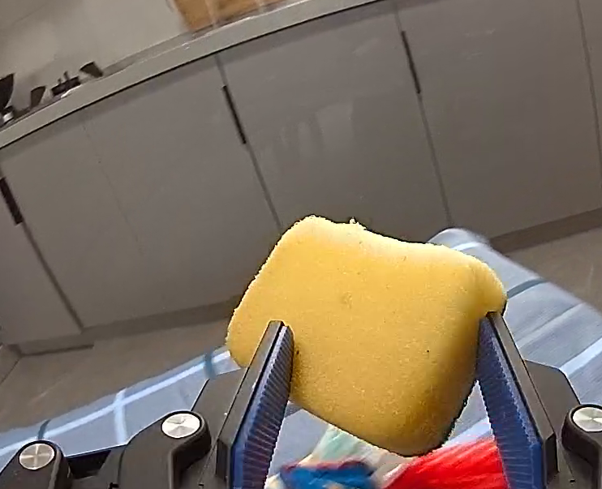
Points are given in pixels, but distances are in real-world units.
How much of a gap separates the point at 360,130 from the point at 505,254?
1.709 feet

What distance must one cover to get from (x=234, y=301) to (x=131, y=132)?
0.552 metres

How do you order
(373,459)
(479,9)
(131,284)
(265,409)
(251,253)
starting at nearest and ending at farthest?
(265,409) < (373,459) < (479,9) < (251,253) < (131,284)

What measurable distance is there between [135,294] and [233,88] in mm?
712

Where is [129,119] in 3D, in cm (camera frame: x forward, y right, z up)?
(121.2, -44.9, 30.9)

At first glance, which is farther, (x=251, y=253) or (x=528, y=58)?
(x=251, y=253)

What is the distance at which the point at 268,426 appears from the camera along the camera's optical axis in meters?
0.095

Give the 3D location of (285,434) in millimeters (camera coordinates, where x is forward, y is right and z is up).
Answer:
(365, -15, -145)

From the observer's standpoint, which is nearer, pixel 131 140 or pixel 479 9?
pixel 479 9

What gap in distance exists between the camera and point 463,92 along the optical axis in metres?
1.067

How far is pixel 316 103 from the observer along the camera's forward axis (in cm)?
113.0

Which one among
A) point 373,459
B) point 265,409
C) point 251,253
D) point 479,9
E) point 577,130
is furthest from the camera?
point 251,253

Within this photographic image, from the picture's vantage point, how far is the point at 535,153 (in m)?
1.114

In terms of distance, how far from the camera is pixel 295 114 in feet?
3.779

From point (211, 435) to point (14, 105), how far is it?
2.189 meters

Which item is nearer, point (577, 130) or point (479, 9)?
point (479, 9)

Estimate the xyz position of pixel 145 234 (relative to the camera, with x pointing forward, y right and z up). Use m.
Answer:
(1.371, -0.440, 0.022)

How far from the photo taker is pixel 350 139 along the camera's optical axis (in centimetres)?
116.3

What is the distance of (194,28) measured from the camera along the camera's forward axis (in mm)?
1496

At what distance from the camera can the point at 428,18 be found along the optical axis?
99.8cm

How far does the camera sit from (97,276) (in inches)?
57.94

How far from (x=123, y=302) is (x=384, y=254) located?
1511 mm

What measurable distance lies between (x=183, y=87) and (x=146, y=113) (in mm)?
126
